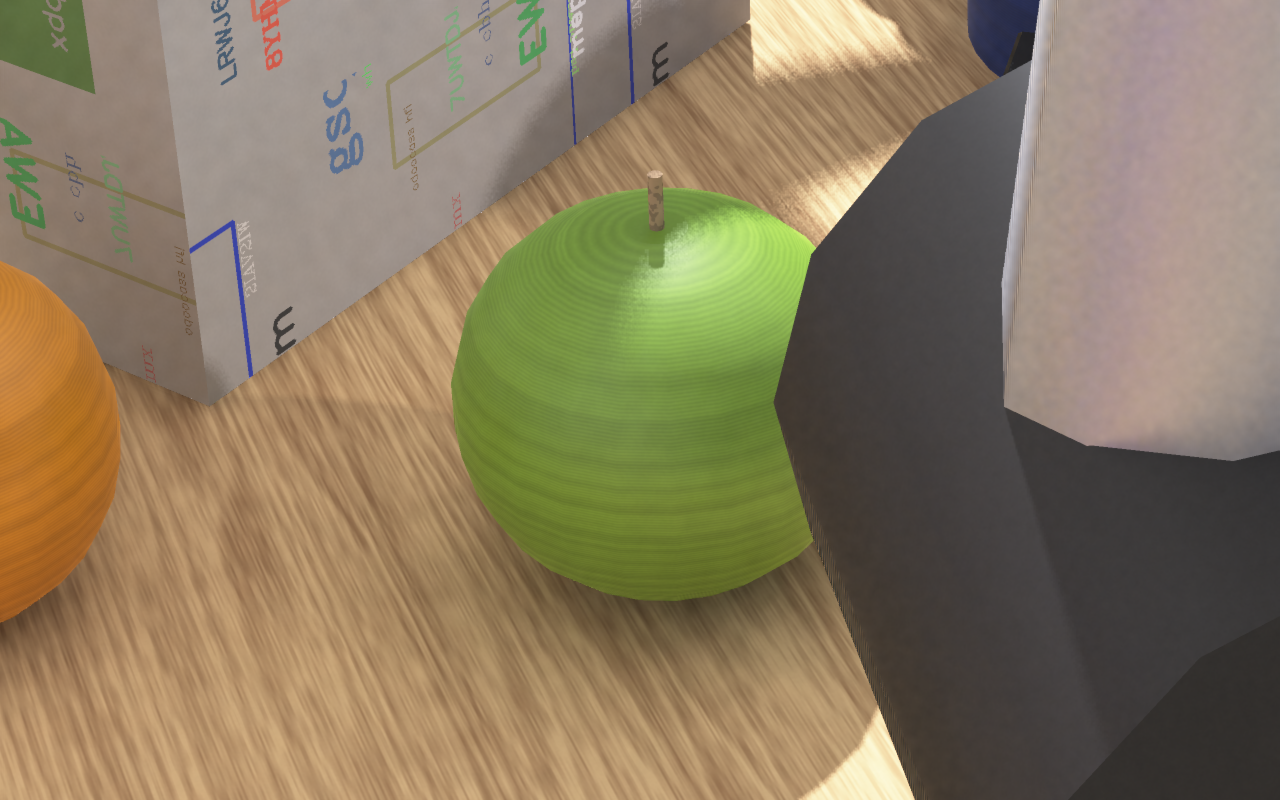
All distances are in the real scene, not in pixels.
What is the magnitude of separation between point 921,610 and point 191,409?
1.025 ft

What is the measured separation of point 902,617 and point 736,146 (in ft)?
1.20

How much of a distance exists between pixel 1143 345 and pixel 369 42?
34.3 centimetres

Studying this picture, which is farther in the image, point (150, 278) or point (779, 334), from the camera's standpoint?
point (150, 278)

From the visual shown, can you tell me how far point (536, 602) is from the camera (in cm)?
60.4

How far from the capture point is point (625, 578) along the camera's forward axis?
0.58 metres

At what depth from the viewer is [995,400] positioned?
0.36 metres

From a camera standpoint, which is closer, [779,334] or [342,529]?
[779,334]

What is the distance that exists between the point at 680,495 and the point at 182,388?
13.2cm

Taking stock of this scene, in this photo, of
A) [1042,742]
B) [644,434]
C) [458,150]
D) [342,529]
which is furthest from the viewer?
[458,150]

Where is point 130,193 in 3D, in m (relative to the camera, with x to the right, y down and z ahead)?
(-0.093, -0.038, 0.639)

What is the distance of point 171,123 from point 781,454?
13.2 centimetres

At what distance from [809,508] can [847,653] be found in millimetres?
177

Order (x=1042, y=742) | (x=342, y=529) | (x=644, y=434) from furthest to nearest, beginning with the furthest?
(x=342, y=529), (x=644, y=434), (x=1042, y=742)

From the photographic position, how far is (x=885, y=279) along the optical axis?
394mm

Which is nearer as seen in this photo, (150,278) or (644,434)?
(644,434)

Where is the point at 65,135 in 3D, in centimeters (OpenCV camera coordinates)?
(-10.5, -4.8, 64.2)

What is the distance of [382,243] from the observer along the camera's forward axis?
0.69 m

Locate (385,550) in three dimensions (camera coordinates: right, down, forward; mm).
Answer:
(-45, 27, 618)

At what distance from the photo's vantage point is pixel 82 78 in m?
0.63

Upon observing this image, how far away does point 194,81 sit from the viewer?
622 millimetres

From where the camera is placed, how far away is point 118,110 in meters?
0.63

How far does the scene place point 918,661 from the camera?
0.37m
